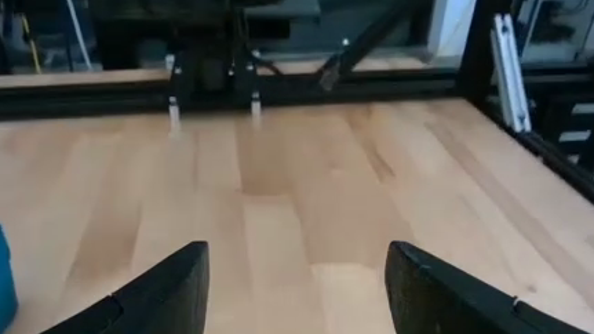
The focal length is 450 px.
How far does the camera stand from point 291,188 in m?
0.44

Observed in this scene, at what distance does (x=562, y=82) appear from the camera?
2.177 feet

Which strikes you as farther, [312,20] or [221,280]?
[312,20]

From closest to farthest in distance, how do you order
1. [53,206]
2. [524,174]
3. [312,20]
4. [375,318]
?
[375,318]
[53,206]
[524,174]
[312,20]

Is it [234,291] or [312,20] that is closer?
[234,291]

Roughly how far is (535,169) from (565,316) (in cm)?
21.1

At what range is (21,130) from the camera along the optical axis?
0.53 meters

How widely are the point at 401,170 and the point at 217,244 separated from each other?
21.7 cm

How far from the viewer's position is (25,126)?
1.777 feet

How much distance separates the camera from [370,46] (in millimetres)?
586

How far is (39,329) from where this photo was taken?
285mm

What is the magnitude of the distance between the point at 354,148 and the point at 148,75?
372 millimetres

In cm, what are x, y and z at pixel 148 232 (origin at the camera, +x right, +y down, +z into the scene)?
(-13.0, 5.7, 37.6)

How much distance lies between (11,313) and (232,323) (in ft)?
0.51

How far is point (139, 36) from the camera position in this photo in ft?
2.83

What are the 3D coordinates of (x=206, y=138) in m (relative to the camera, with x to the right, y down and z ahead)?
(-0.109, -0.033, 0.526)

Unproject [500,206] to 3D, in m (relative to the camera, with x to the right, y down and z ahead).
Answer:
(0.188, 0.037, 0.429)

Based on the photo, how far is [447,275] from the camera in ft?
0.28

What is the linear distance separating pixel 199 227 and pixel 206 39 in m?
0.29

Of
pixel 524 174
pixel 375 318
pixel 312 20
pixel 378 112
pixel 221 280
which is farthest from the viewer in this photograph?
pixel 312 20

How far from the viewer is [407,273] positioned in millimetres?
94

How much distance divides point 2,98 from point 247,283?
0.47 meters

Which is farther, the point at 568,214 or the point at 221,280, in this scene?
the point at 568,214
